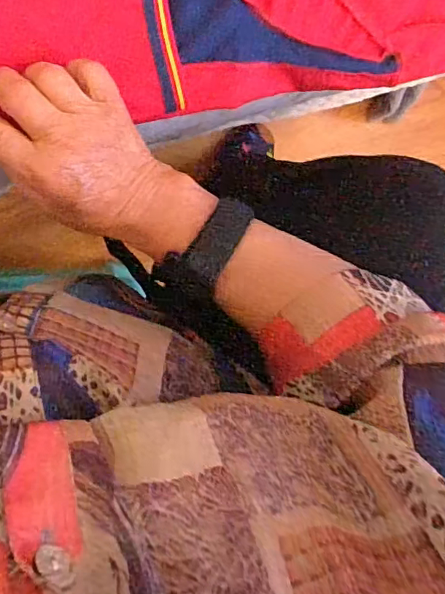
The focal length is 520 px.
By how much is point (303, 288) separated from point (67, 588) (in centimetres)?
19.8

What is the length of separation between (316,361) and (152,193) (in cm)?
13.2

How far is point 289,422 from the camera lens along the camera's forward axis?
0.955 feet

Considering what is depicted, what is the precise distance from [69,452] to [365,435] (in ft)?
0.436

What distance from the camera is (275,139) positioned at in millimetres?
754

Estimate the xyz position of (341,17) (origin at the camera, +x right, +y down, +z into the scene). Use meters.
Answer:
(0.085, -0.200, 0.354)

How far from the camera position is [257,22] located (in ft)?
1.087

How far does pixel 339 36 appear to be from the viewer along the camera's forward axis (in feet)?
1.180

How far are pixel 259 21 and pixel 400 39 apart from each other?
0.364ft

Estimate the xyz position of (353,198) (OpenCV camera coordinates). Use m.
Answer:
(0.102, -0.084, 0.431)

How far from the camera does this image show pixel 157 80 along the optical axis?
1.055 feet

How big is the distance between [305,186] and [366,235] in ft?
0.199

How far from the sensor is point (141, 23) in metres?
0.306

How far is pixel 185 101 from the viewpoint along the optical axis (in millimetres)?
336

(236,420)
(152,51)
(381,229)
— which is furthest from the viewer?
(381,229)

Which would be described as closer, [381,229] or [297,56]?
[297,56]

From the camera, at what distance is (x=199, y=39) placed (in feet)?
1.069

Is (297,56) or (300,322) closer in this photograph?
(300,322)

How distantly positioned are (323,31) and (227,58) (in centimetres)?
7.3

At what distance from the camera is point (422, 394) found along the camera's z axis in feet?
0.985

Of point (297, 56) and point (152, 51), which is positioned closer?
point (152, 51)

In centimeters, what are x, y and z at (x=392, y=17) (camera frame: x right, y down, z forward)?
(12.3, -20.3, 36.4)

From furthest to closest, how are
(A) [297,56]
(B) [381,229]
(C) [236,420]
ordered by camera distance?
(B) [381,229] > (A) [297,56] > (C) [236,420]
